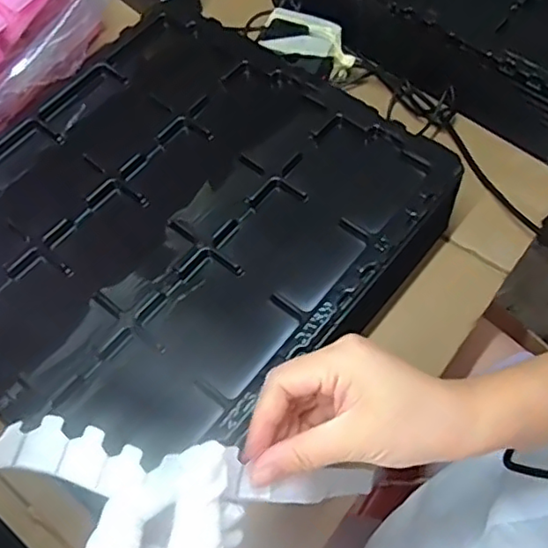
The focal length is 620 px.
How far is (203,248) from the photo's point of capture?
0.480 meters

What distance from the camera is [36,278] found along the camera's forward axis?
1.584ft

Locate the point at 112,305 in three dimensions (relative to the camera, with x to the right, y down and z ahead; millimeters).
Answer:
(-121, 23, 461)

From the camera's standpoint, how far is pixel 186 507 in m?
0.306

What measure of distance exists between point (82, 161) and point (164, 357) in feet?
0.649

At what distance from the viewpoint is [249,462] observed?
13.19 inches

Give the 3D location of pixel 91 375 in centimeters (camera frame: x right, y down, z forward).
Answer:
(-13.1, 7.3, 44.2)

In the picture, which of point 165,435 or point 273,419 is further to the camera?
point 165,435

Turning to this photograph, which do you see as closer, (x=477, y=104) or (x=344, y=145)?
(x=344, y=145)

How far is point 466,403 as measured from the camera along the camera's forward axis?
0.331 metres

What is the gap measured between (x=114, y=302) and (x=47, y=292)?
0.060 meters

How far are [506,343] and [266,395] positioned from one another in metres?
0.408

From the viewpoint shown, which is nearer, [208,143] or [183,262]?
[183,262]

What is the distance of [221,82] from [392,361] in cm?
33.6

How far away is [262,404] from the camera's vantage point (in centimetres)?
33.9

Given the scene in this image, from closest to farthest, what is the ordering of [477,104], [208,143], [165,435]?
[165,435] < [208,143] < [477,104]

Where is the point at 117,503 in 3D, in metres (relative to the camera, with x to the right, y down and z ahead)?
(-0.076, 0.111, 0.299)

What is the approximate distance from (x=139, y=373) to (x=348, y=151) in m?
0.248

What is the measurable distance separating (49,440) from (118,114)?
34.8 cm

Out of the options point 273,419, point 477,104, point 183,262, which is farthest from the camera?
point 477,104

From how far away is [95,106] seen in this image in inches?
22.82

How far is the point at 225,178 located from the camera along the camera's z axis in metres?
0.512

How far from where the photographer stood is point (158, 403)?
431 millimetres
